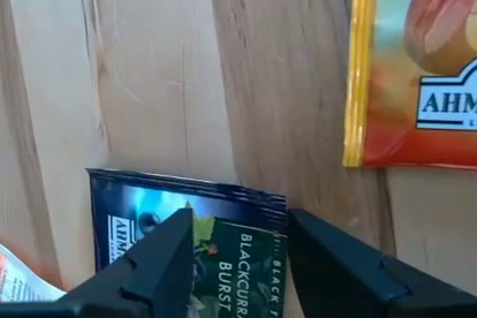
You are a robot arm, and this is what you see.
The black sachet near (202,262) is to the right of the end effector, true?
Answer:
No.
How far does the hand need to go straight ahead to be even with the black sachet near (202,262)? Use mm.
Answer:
6
